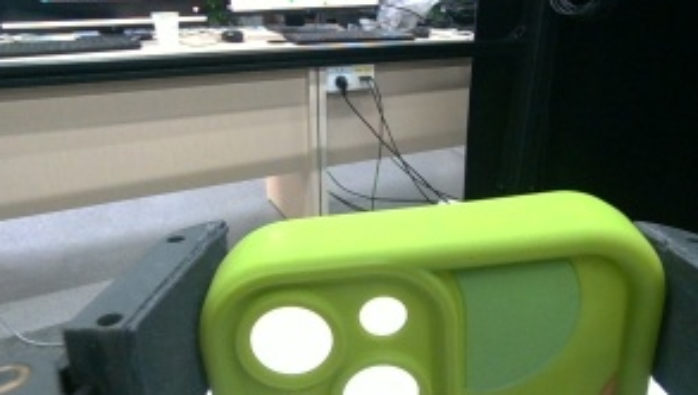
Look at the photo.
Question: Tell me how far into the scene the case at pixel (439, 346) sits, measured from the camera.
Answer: 0.3 feet

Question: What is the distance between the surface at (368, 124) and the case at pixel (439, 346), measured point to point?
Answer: 5.7 feet

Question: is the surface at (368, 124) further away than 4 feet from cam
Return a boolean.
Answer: true

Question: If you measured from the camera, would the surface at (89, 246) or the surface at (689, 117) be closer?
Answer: the surface at (689, 117)

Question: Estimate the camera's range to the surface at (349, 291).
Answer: 0.3 feet

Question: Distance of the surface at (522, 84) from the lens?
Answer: 4.7 feet

